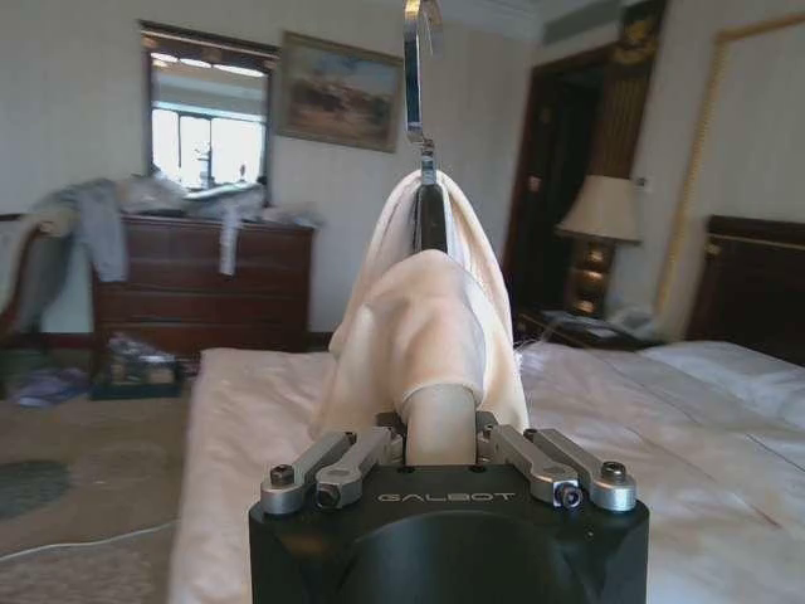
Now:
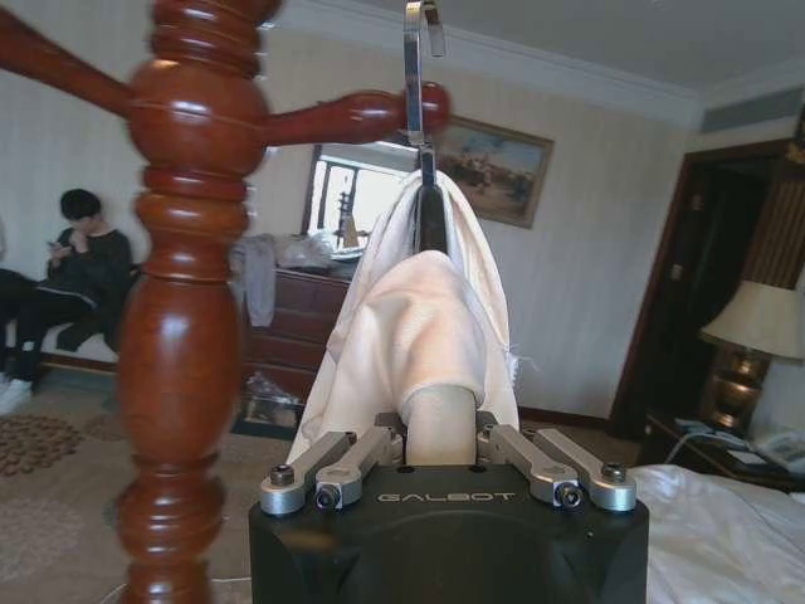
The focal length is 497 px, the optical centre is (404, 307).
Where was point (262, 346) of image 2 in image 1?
[120, 303]
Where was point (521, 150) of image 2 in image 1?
[375, 70]
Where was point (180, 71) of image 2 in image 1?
out of view
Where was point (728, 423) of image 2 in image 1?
[587, 308]
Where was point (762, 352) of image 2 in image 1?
[608, 238]
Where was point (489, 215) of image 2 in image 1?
[356, 142]
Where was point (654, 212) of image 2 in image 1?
[509, 127]
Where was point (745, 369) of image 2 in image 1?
[595, 257]
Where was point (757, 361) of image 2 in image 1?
[605, 248]
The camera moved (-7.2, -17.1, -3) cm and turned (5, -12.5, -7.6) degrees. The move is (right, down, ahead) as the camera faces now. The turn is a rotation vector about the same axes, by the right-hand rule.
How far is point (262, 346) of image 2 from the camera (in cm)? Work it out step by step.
Same point in image 1: (120, 303)
Lens distortion: small
Without the rotation = (120, 303) rotated by (-5, 12.5, 7.6) degrees = (249, 317)
Disparity in y = 317 - 346 = -29 px
Pixels from centre = 317 - 307 = 10 px
Depth = (focal length * move down - pixels from centre * move ahead) / disparity = (497 * (-17.1) - 10 * (-3)) / (-29) = (-8498.7 - (-30)) / (-29) = -8468.7 / (-29) = 292.0 cm
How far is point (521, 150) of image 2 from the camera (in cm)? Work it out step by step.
Same point in image 1: (375, 70)
Lens distortion: small
Without the rotation = (375, 70) rotated by (-5, 12.5, 7.6) degrees = (511, 123)
Disparity in y = 123 - 150 = -27 px
Pixels from centre = 123 - 307 = -184 px
Depth = (focal length * move down - pixels from centre * move ahead) / disparity = (497 * (-17.1) - (-184) * (-3)) / (-27) = (-8498.7 - 552) / (-27) = -9050.7 / (-27) = 335.2 cm
